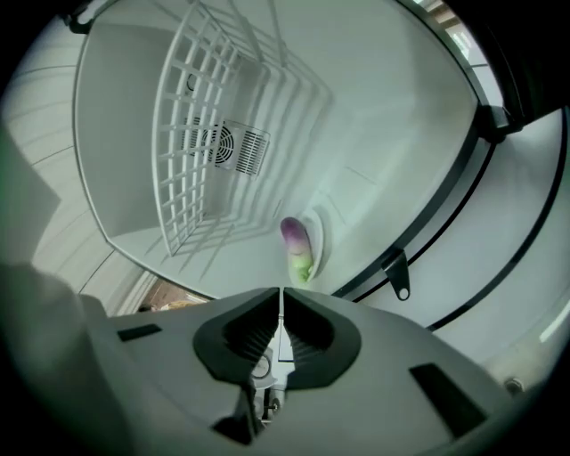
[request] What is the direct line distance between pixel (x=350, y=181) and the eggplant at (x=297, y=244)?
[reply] 0.142 m.
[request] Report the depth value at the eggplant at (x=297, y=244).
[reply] 0.241 m.
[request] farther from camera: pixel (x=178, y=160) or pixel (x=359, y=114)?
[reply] Pixel (x=178, y=160).
